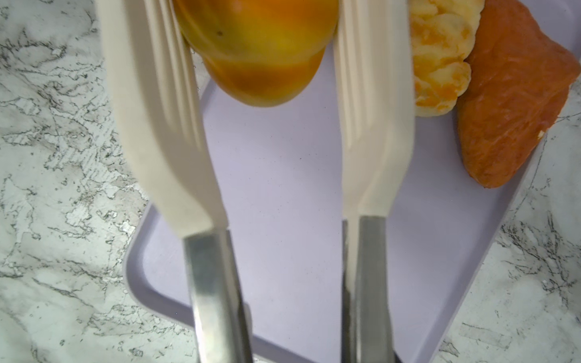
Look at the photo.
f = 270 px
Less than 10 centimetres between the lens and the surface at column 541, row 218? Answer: no
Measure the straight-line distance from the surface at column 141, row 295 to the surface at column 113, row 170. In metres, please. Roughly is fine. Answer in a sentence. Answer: Going straight from the surface at column 141, row 295 to the surface at column 113, row 170 covers 0.09 metres.
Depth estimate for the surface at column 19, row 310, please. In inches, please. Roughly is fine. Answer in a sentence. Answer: From the lens, the surface at column 19, row 310 is about 9 inches away.
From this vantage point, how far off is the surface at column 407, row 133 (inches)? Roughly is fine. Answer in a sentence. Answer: Along the camera's viewing axis, the surface at column 407, row 133 is 2 inches out.
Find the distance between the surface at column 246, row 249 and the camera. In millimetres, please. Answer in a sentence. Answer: The surface at column 246, row 249 has a depth from the camera of 225 millimetres.
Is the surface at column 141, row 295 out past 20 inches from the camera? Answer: no
